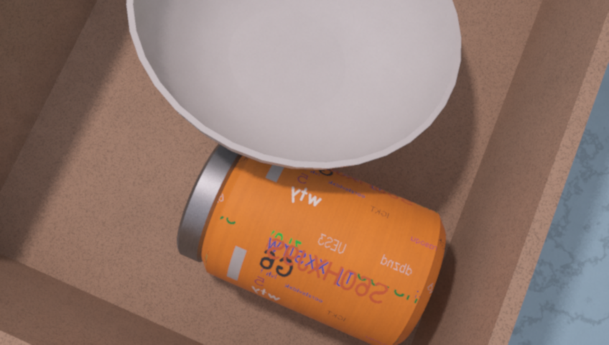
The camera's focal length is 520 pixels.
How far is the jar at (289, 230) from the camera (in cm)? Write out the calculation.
Actual span ~ 13.0 cm
Endpoints: (191, 189), (432, 290)
Span in the image = sqrt((432 - 191)**2 + (290 - 189)**2) = 261 px
Distance = focal length * actual span / span in the image = 520 * 13.0 / 261 = 25.9 cm
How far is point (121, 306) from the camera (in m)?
0.332
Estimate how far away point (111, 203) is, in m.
0.341
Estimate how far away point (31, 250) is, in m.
0.337
